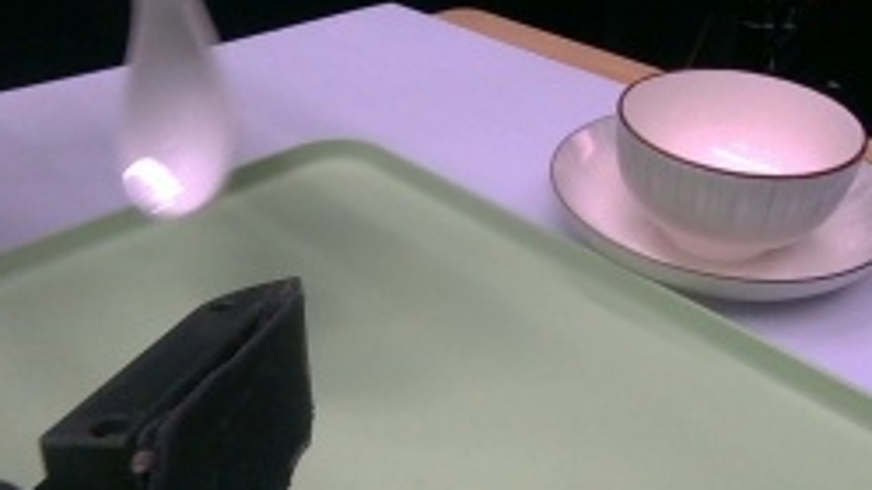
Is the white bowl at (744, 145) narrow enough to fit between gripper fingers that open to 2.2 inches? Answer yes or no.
No.

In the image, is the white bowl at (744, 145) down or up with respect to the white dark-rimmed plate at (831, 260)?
up

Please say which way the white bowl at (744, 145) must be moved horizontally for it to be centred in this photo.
left

